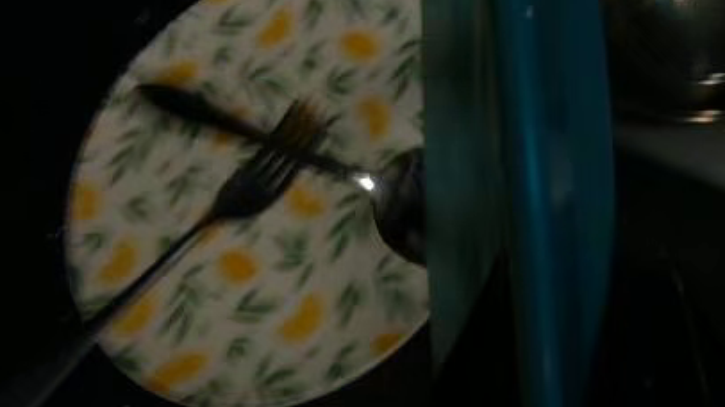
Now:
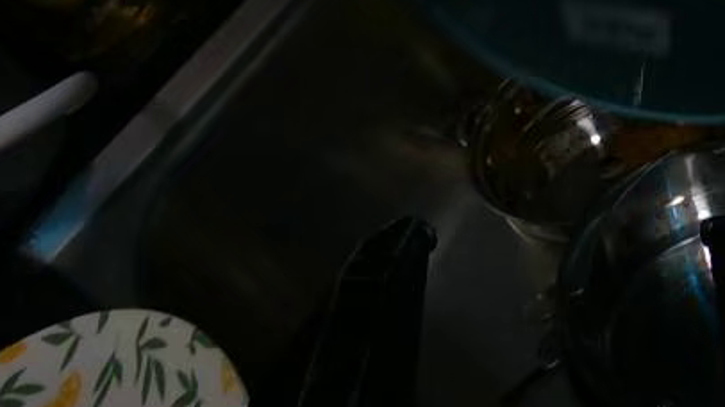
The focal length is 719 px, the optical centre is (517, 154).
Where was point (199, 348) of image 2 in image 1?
out of view
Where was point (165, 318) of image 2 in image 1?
out of view
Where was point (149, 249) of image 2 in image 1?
out of view
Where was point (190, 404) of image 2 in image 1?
[393, 22]
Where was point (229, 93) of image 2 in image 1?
out of view
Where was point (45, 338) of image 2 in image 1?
out of view
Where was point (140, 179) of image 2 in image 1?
out of view
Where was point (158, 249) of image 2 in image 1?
out of view
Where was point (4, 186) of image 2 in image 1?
out of view
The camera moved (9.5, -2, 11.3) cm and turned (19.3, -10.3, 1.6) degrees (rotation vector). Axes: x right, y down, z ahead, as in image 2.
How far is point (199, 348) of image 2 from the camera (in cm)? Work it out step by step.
Same point in image 1: out of view, so can't triangulate
Depth by eye ≈ 20.9 cm
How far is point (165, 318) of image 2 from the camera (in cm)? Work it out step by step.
Same point in image 1: out of view, so can't triangulate
Depth by eye ≈ 22.2 cm
